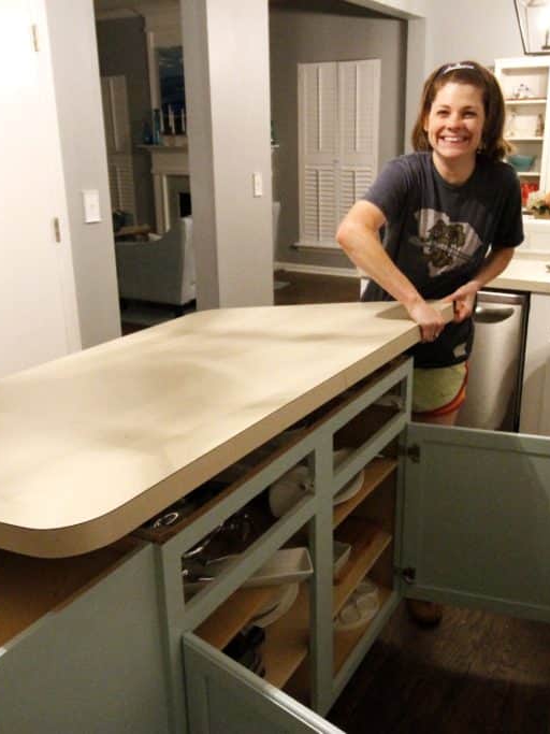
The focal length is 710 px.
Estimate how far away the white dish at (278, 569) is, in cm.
137.1
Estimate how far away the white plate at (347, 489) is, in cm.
161.8
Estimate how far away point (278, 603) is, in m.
1.40
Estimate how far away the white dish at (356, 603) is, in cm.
181.0
